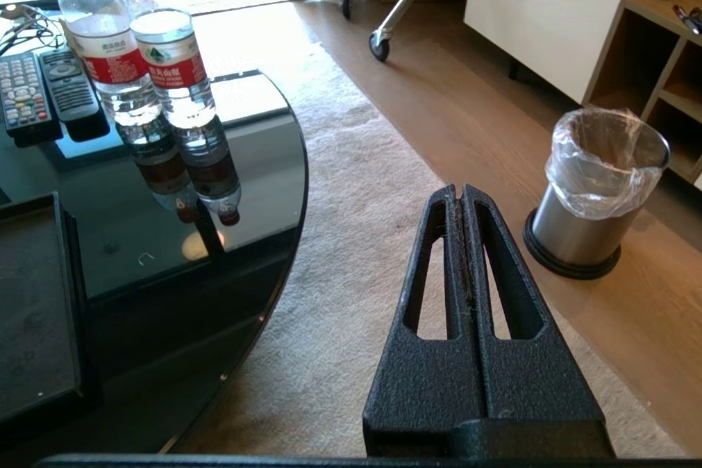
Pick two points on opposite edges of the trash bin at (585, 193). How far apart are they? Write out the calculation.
Actual size ~ 37.2 cm
Edges: (547, 268), (629, 111)
Size in pixels = sqrt((629 - 547)**2 + (268 - 111)**2) = 177 px
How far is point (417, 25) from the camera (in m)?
1.85
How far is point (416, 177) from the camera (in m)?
1.21
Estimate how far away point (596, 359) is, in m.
0.89
